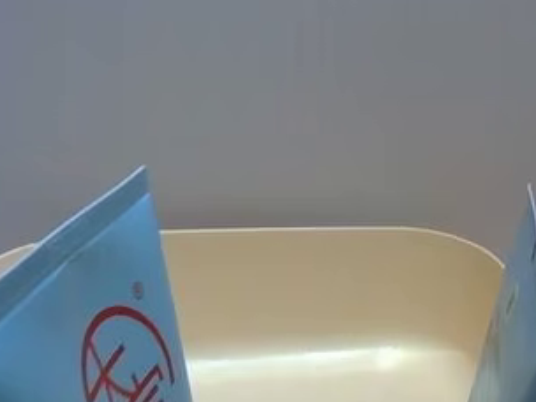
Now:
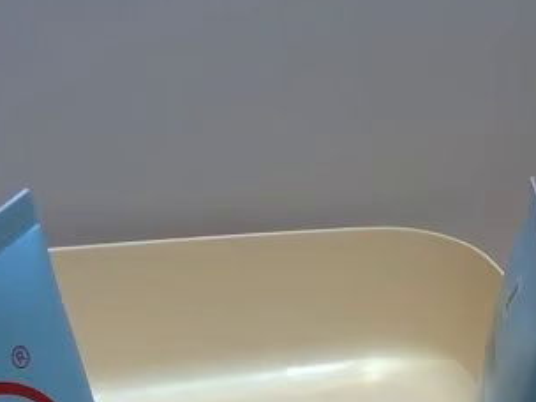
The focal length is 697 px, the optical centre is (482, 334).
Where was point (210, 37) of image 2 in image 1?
[257, 51]
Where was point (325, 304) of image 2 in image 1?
[345, 294]
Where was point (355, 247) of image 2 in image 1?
[375, 244]
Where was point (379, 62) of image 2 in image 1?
[405, 79]
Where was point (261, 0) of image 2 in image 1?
[304, 21]
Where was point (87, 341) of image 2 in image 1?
hidden
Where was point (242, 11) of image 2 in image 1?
[286, 29]
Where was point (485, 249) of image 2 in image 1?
[493, 252]
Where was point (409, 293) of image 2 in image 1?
[422, 288]
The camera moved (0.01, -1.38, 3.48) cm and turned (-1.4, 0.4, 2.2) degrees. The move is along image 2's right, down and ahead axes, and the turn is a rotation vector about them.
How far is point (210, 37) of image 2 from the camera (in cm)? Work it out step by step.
Match in image 1: (257, 51)
Lens distortion: small
With the camera's turn undone = (257, 51) rotated by (1.4, -0.4, -2.2) degrees = (238, 39)
Disparity in x = 238 - 210 = 28 px
Pixels from centre = 238 - 482 = -244 px
Depth = (focal length * move right - pixels from centre * move ahead) / disparity = (697 * 0.01 - (-244) * 3.48) / 28 = (6.97 - (-849.12)) / 28 = 856.09 / 28 = 30.6 cm
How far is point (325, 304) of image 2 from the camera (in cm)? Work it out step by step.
Match in image 1: (345, 294)
Lens distortion: small
With the camera's turn undone = (345, 294) rotated by (1.4, -0.4, -2.2) degrees = (338, 282)
Disparity in y = 282 - 304 = -22 px
Pixels from centre = 282 - 334 = -52 px
Depth = (focal length * move down - pixels from centre * move ahead) / disparity = (697 * (-1.38) - (-52) * 3.48) / (-22) = (-961.86 - (-180.96)) / (-22) = -780.9 / (-22) = 35.5 cm
